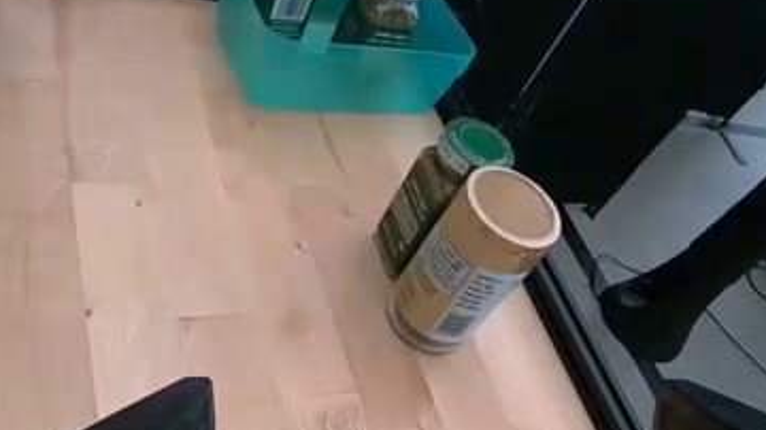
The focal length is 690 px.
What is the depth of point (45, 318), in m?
0.352
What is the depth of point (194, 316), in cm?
38.7
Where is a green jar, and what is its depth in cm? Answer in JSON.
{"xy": [377, 24], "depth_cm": 51.1}
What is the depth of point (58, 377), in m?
0.336
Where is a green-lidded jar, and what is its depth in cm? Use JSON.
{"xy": [473, 145], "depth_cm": 39.8}
